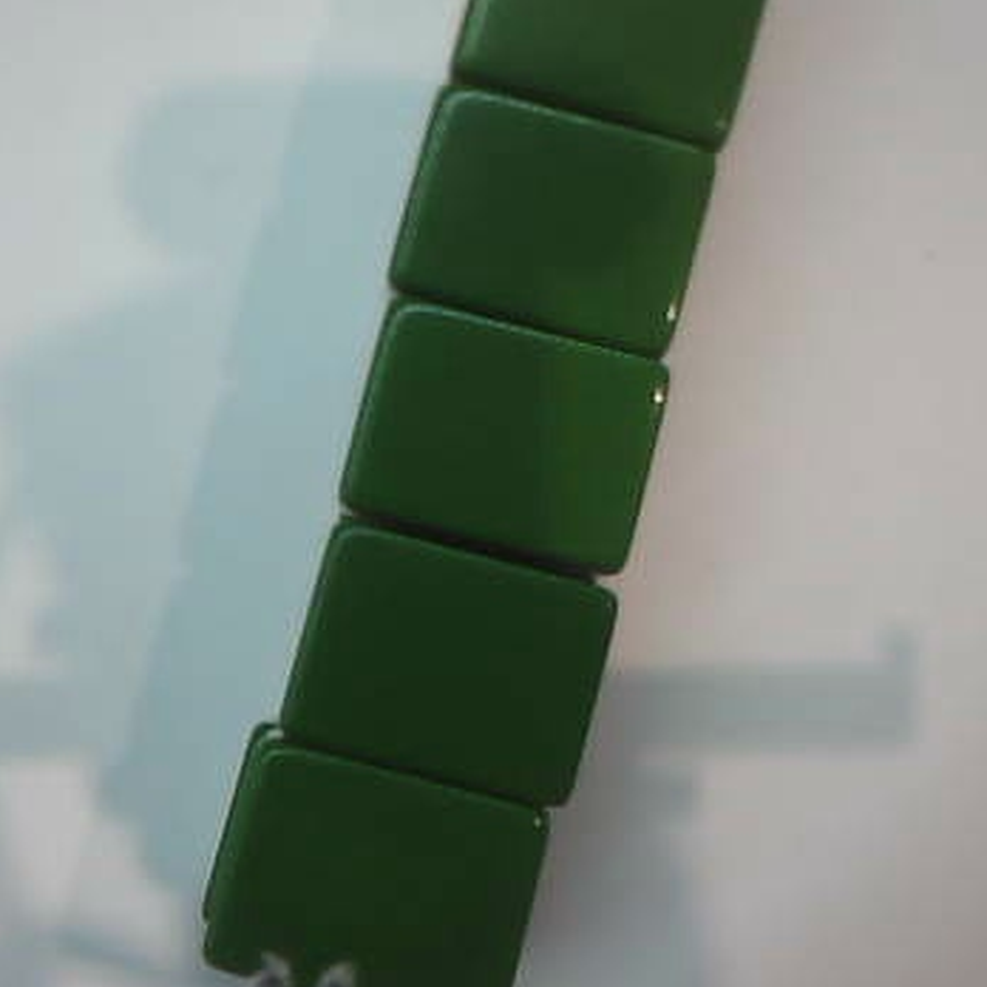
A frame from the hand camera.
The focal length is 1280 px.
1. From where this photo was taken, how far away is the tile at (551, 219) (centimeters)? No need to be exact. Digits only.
19
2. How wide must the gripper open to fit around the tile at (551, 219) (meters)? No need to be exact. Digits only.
0.04
